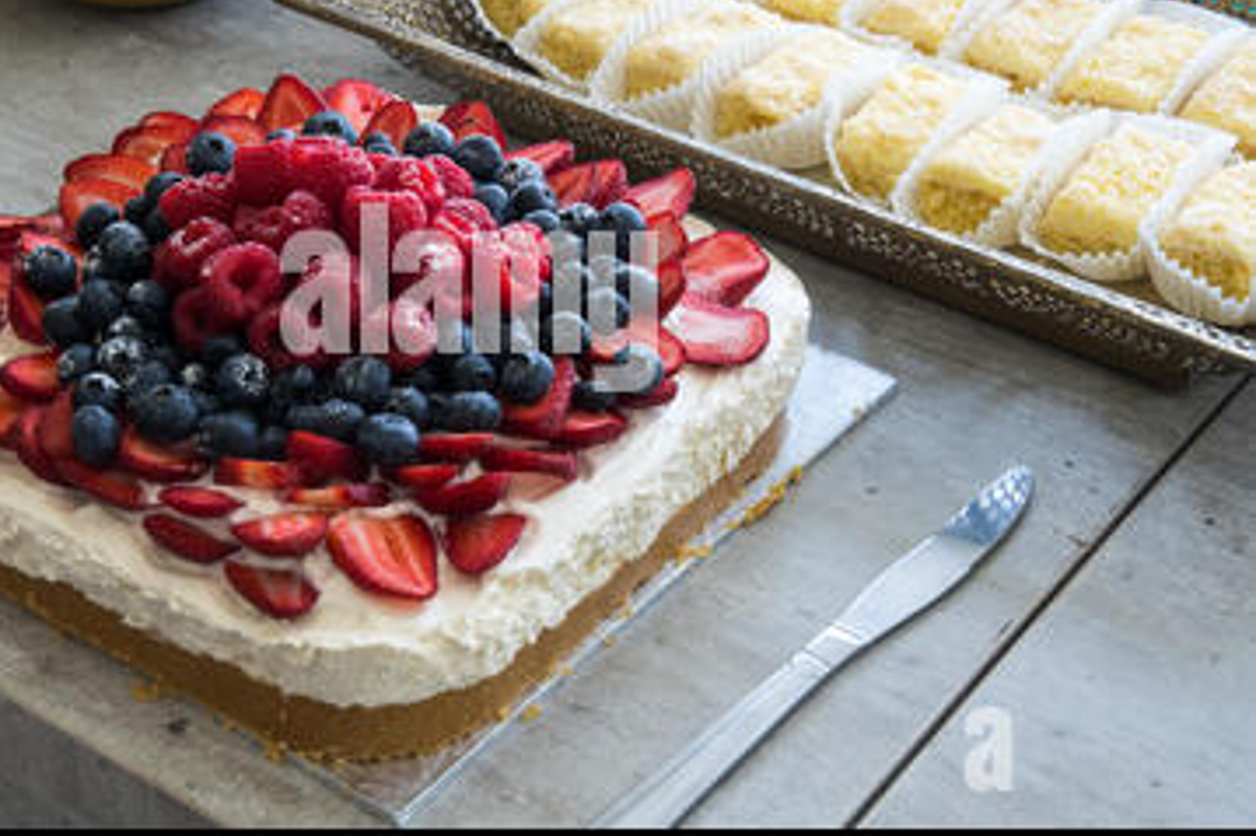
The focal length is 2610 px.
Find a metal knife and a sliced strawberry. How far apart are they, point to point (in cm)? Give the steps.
Metal knife: at (827, 652), depth ≈ 75.4 cm
Sliced strawberry: at (386, 554), depth ≈ 70.2 cm
Offset in the image plane ≈ 13.0 cm
Depth offset = 75.4 - 70.2 = 5.2 cm
Straight-line distance = sqrt(offset in the image plane^2 + depth offset^2) = sqrt(13.0^2 + 5.2^2) = 14.0 cm
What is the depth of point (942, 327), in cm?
91.3
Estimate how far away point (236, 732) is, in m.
0.72
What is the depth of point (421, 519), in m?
0.71
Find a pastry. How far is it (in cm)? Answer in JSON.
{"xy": [278, 477], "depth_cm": 71.0}
